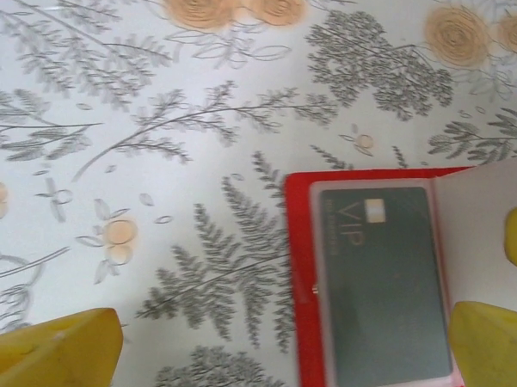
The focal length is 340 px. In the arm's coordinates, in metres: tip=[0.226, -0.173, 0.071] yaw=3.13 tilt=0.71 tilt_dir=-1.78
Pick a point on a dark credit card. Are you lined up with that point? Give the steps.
Dark credit card: pixel (379, 254)
Going straight down, the gripper lands at: (262, 307)
Offset right in the picture ≈ 0.052 m
Offset up in the picture ≈ 0.023 m
Picture right, in the arm's axes = (cos(yaw), sin(yaw)) = (cos(3.13), sin(3.13)) = (-1.000, 0.012)
Picture up, in the arm's axes = (-sin(yaw), cos(yaw)) = (-0.012, -1.000)
Move = offset right × picture right + offset up × picture up = 0.052 × (-1.000, 0.012) + 0.023 × (-0.012, -1.000) = (-0.052, -0.022) m
New position = tip + move = (0.226, -0.173) + (-0.052, -0.022) = (0.174, -0.195) m
Distance to move = √((-0.052)² + (-0.022)²) = 0.056 m
Lined up (within 0.02 m)? 0.056 ≥ 0.02, so no
